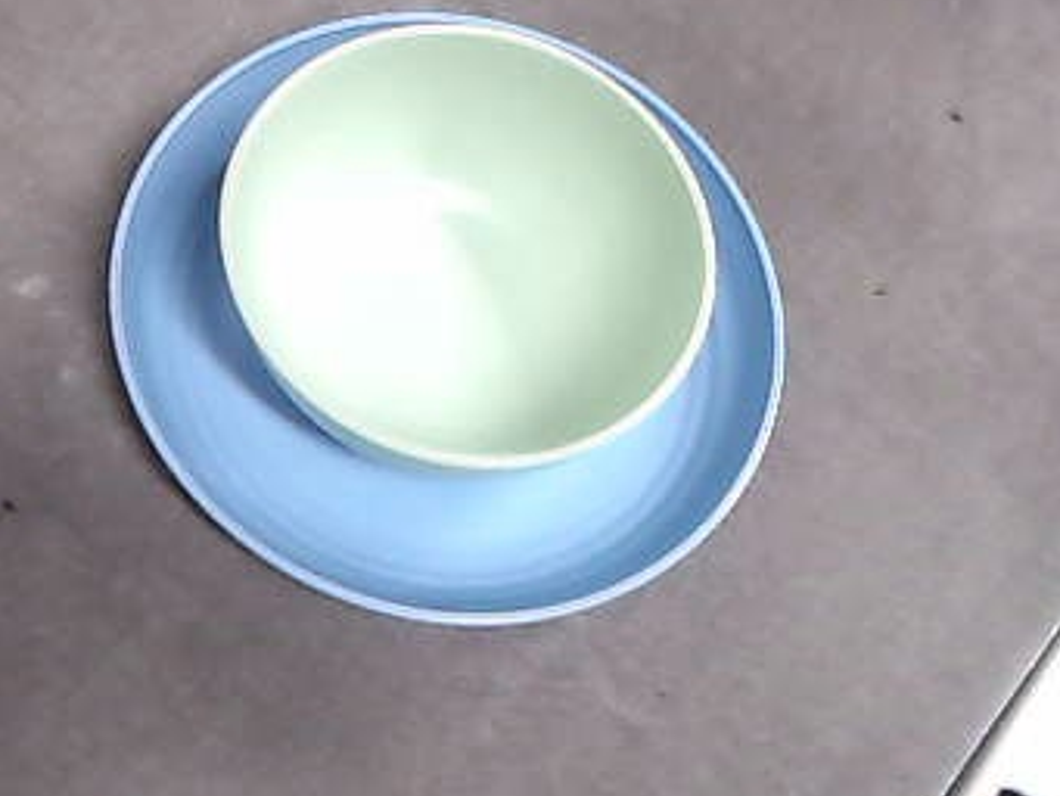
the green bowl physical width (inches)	5.4
